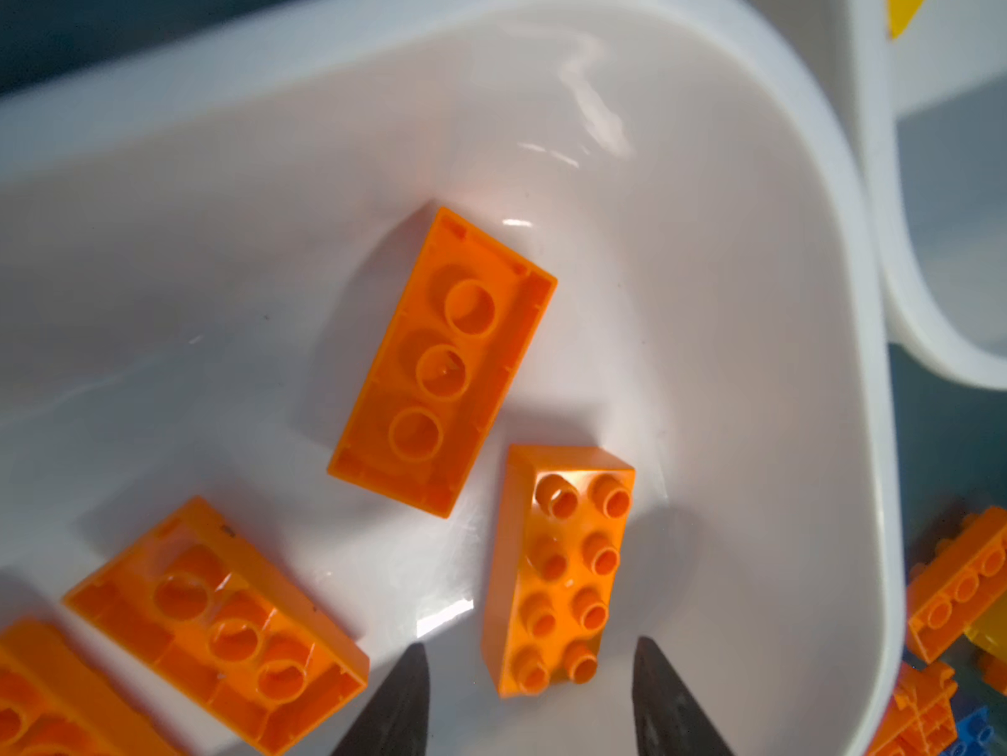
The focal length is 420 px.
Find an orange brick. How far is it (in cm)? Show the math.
Pixel: (191, 600)
Endpoints: (130, 548), (317, 724)
Apparent size = sqrt((317 - 130)**2 + (724 - 548)**2) = 257 px
Actual size ~ 6.3 cm
Depth = focal length * actual size / apparent size = 420 * 6.3 / 257 = 10.3 cm
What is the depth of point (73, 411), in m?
0.096
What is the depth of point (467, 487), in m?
0.126
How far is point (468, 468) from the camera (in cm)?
10.9
